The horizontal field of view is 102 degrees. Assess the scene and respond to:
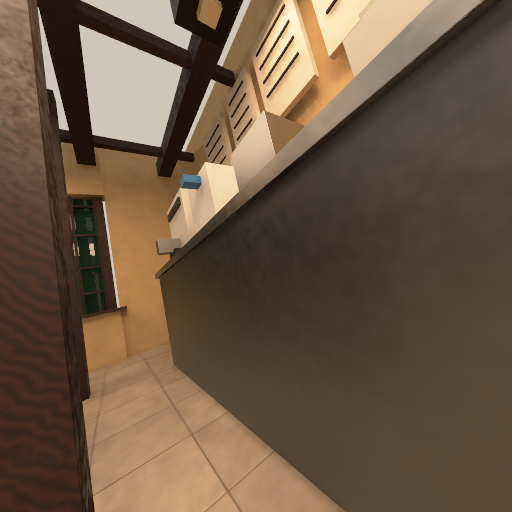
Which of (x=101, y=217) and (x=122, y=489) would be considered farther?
(x=101, y=217)

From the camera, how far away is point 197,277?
1590mm

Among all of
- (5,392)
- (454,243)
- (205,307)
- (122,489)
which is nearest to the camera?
(454,243)

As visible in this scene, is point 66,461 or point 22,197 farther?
point 22,197

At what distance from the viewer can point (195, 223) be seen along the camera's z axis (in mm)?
1771

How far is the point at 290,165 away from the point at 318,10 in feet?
6.788

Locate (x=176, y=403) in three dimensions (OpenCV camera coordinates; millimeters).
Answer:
(-640, 1187, 1665)

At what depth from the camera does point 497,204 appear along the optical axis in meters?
0.352

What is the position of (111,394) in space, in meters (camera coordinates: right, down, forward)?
(-1.511, 1.448, 2.163)

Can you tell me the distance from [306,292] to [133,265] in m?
4.237

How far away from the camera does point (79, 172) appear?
12.526ft

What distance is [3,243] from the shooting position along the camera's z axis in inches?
20.81

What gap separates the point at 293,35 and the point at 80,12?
206.8 centimetres

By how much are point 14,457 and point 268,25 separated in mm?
3419

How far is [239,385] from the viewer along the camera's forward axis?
1216 millimetres

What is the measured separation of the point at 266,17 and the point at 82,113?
2730mm

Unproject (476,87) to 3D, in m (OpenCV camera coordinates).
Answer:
(0.379, -0.290, 0.356)

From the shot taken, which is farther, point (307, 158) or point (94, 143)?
point (94, 143)

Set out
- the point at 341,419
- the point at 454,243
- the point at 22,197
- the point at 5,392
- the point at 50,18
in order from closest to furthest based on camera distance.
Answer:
1. the point at 454,243
2. the point at 5,392
3. the point at 22,197
4. the point at 341,419
5. the point at 50,18

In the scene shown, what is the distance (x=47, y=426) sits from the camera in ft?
1.641

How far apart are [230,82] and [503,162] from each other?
3.660 metres

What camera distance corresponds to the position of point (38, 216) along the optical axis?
1.893 feet

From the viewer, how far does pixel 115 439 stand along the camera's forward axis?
137.2 centimetres
